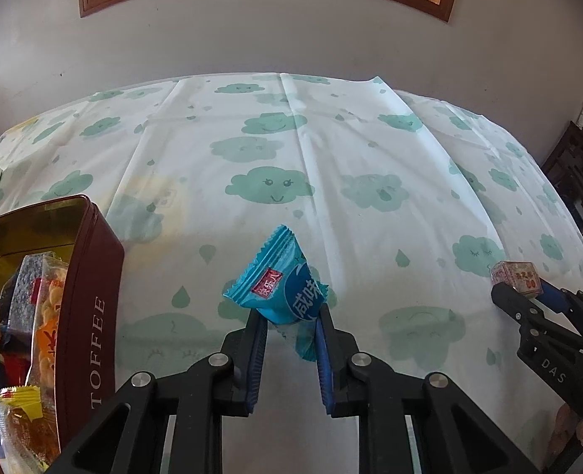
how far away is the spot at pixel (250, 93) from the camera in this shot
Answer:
311 millimetres
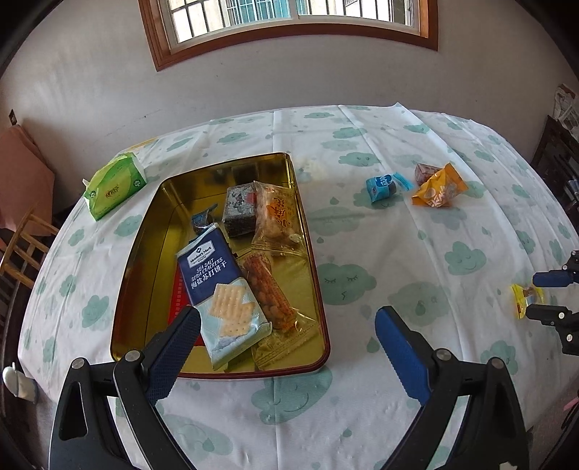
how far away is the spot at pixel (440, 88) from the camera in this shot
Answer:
838 millimetres
